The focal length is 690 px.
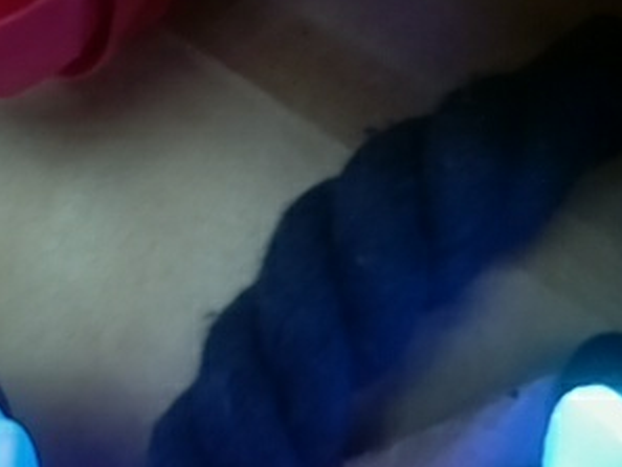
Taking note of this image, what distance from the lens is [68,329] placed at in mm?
85

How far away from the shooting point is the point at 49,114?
0.086m

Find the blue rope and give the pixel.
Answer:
(357, 317)

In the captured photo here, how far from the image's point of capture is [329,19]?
0.083 meters

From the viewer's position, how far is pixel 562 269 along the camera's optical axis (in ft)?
0.269

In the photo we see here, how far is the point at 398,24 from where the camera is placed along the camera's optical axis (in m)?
0.083

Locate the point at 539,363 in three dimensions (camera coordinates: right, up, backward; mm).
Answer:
(26, -15, -82)

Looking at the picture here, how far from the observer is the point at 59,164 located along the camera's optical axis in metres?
0.086

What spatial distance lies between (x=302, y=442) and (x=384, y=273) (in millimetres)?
20

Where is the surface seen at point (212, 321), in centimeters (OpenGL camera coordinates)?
(-1.1, -1.0, -7.7)

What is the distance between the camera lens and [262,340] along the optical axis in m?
0.073

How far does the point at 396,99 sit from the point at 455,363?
0.104ft

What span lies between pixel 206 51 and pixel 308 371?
4.1cm

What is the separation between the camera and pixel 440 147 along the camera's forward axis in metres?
0.071

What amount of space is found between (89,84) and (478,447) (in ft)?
0.211
